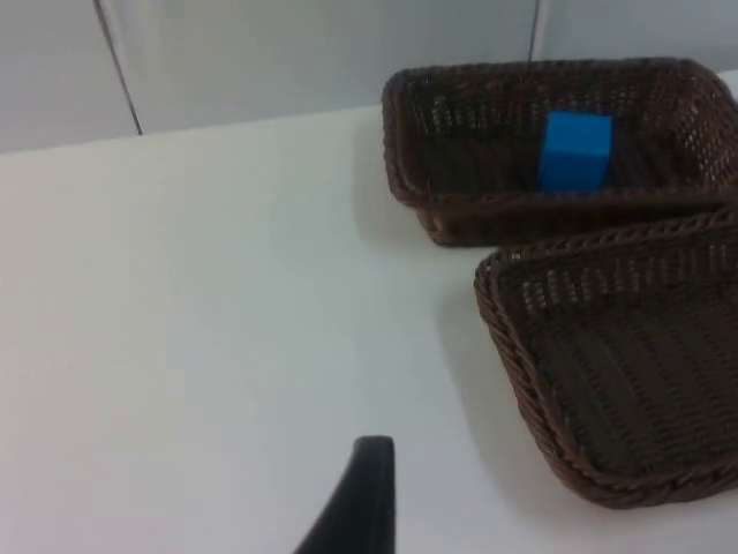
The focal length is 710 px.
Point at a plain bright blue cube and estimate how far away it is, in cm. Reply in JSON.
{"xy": [574, 156], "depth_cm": 55.1}
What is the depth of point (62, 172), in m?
0.662
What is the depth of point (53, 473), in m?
0.451
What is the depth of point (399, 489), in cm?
43.7
